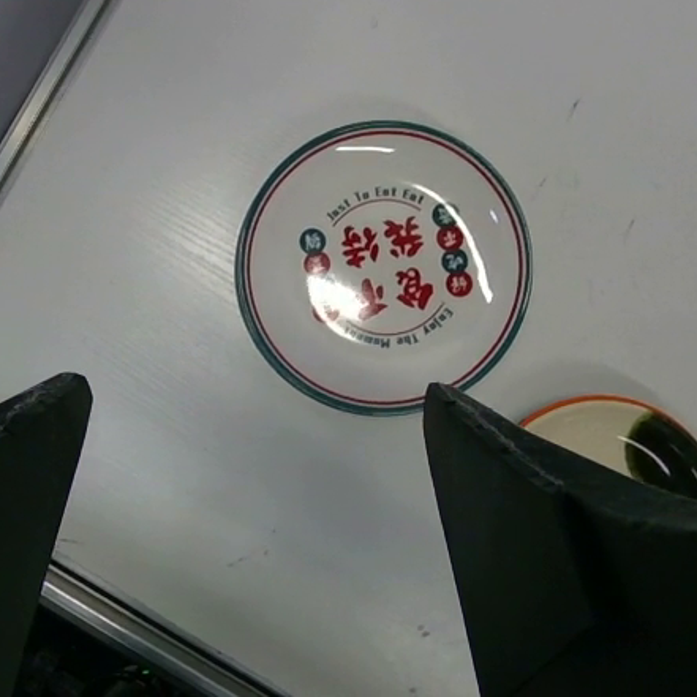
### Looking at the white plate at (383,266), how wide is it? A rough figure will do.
180 mm.

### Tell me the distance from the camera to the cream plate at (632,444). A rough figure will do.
390 mm.

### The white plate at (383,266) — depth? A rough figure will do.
391 mm.

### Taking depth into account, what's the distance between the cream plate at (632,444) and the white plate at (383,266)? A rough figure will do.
195 mm.

